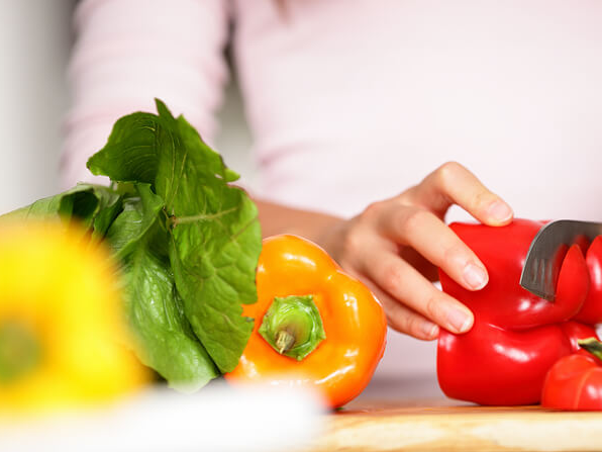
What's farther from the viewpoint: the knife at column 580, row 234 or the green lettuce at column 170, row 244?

The knife.

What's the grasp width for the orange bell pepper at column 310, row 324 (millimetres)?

~77 millimetres.

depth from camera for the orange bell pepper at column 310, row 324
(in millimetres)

~650 millimetres.

